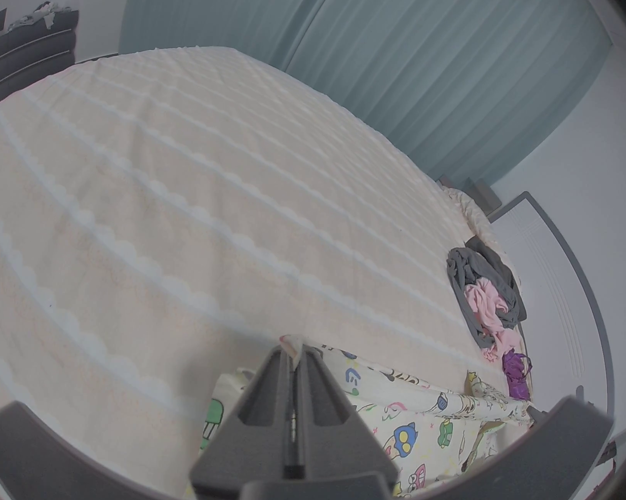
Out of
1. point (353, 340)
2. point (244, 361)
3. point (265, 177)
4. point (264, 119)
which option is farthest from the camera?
point (264, 119)

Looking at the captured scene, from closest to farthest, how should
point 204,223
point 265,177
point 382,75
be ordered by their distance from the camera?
point 204,223 → point 265,177 → point 382,75

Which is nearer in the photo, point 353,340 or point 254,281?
point 254,281

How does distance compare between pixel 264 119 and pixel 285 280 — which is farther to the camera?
pixel 264 119

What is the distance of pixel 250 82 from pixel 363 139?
438 mm

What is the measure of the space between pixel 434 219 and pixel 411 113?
0.931m

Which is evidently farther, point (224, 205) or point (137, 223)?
point (224, 205)

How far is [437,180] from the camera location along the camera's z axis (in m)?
1.398

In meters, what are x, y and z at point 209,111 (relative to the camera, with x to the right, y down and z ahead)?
(-0.188, -0.259, 0.294)

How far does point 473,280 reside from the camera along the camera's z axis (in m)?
0.472

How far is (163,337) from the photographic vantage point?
0.119 metres

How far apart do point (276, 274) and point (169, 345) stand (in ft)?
0.386

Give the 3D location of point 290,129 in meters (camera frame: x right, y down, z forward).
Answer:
(-0.046, -0.276, 0.410)

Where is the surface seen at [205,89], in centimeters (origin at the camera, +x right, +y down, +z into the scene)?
(-23.6, -36.5, 33.3)

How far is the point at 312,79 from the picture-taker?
101.3cm

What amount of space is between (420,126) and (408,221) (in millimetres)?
1110

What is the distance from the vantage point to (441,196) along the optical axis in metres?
0.924

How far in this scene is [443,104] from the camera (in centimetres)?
98.4

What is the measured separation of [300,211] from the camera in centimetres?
27.5

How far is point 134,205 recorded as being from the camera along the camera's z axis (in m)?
0.150

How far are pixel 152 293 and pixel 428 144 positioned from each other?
1.622m

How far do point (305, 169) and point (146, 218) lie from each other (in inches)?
10.60

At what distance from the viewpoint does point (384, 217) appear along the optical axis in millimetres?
409
